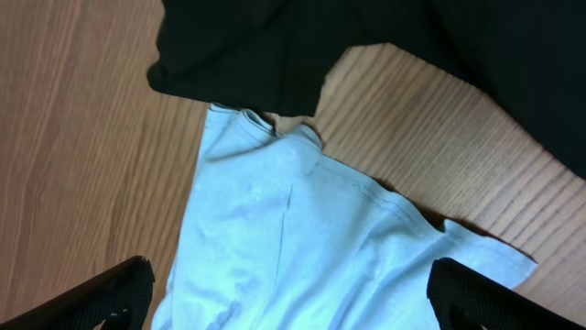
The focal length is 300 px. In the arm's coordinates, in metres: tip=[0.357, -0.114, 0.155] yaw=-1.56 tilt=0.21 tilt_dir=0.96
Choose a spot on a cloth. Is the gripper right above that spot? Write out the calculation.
Cloth: at (309, 247)
Spot straight below the gripper: (324, 147)
Gap right in the image ≈ -0.009 m
Gap up in the image ≈ -0.097 m
Image right, in the arm's axes = (cos(yaw), sin(yaw)) = (cos(-1.56), sin(-1.56)) = (0.011, -1.000)
Image up, in the arm's axes = (-sin(yaw), cos(yaw)) = (1.000, 0.011)
Move = gap right × image right + gap up × image up = -0.009 × (0.011, -1.000) + (-0.097) × (1.000, 0.011) = (-0.097, 0.008) m
Goal = tip + move = (0.357, -0.114) + (-0.097, 0.008) = (0.260, -0.106) m
Length of the move = √((-0.097)² + 0.008²) = 0.097 m
Lined up (within 0.02 m)? 0.097 ≥ 0.02, so no
